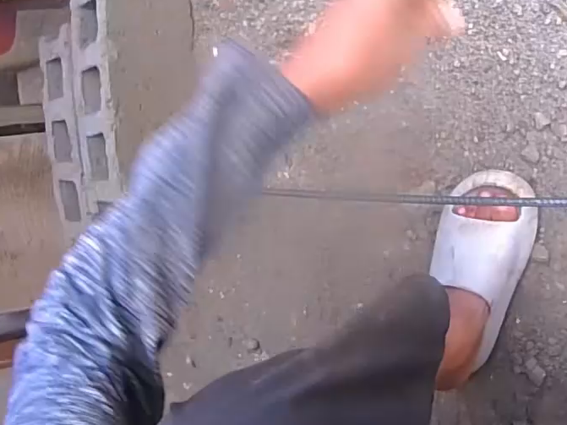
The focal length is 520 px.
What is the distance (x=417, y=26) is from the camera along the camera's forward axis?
13.68 inches

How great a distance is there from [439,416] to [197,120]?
2.044 ft

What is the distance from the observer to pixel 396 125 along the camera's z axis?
2.217ft

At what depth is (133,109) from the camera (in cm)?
78.5

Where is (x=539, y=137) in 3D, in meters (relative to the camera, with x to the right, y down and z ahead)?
(0.302, -0.082, 0.557)

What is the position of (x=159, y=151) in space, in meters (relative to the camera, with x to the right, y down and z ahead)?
(-0.083, -0.038, 0.339)

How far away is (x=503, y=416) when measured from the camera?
0.657 m

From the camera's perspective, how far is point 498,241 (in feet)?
1.829

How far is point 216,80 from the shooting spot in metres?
0.345

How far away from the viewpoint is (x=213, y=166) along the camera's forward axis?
12.89 inches

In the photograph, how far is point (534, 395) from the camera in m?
0.614

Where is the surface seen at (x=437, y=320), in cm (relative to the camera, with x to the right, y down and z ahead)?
(12.2, 9.1, 40.7)

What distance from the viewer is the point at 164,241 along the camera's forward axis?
0.330 m
